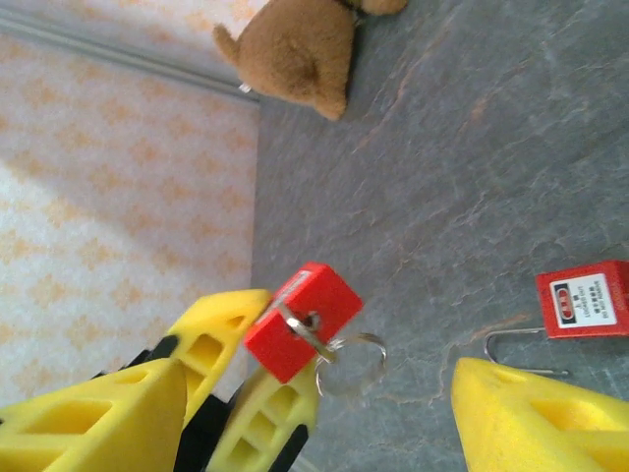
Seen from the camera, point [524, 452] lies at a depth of 64mm.
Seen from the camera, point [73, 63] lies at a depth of 735mm.
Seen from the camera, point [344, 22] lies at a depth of 456mm.
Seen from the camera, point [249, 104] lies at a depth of 903mm.
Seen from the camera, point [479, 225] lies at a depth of 302mm.
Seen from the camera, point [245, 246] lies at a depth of 842mm.
